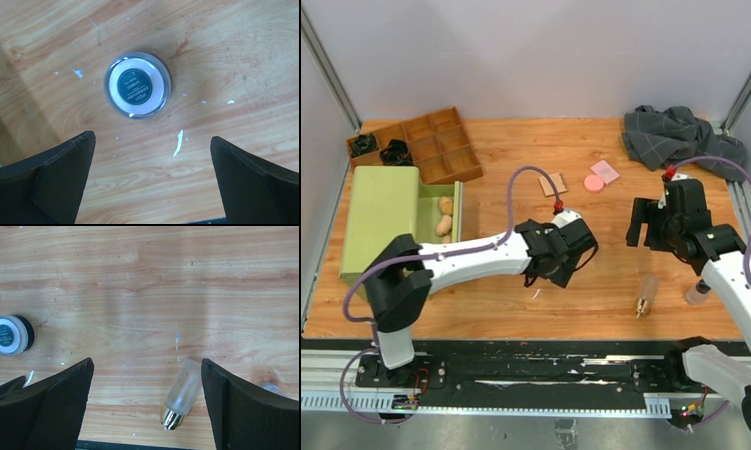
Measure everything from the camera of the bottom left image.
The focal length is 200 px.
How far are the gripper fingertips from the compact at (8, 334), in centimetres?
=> 27.1 cm in a straight line.
